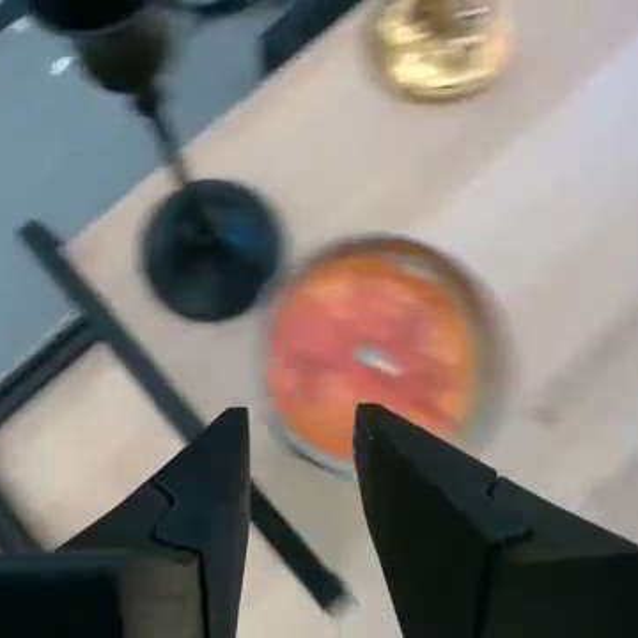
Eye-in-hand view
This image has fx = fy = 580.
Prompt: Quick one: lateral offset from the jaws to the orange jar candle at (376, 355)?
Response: Right 3.0 cm

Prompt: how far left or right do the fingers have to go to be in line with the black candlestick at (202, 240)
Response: Left 2.9 cm

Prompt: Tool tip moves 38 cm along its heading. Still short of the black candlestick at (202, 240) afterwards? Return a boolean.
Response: False

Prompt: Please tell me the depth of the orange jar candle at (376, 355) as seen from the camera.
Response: 17.6 cm

